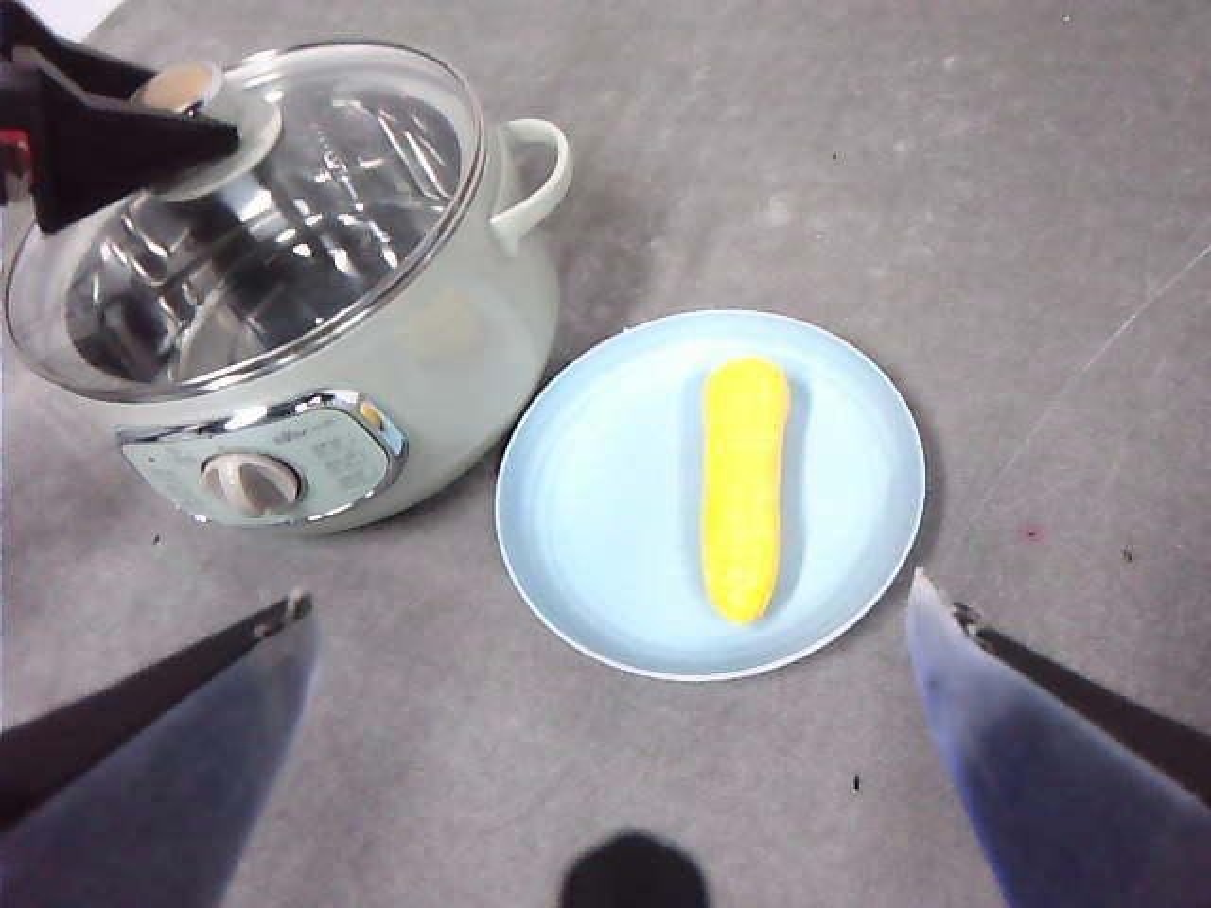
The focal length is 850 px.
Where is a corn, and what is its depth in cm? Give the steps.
Pixel: (744, 488)
Endpoints: (703, 489), (781, 491)
Apparent size = √((781 - 703)² + (491 - 489)²) = 78 px
Actual size ≈ 3.4 cm
Depth = focal length × actual size / apparent size = 850 × 3.4 / 78 = 37.1 cm
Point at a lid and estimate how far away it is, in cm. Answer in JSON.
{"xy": [246, 209], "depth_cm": 48.4}
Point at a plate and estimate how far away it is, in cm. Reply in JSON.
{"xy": [587, 511], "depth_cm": 42.3}
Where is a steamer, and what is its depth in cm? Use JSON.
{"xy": [436, 322], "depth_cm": 37.1}
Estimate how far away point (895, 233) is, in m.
0.488
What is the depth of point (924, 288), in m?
0.461
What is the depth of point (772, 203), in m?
0.525
